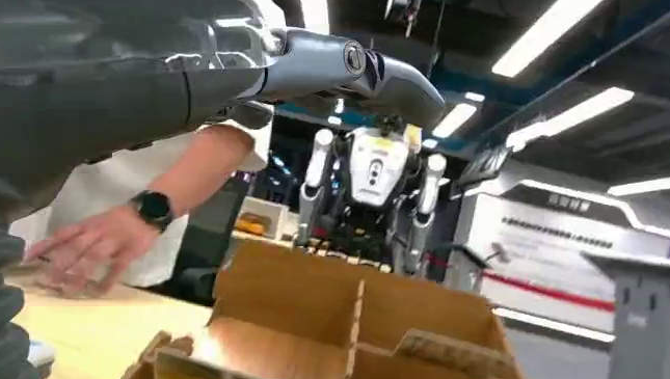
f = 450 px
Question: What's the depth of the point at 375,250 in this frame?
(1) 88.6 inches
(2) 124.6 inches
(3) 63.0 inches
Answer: (1)

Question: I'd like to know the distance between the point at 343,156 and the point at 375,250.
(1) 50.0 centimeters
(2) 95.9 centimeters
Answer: (1)

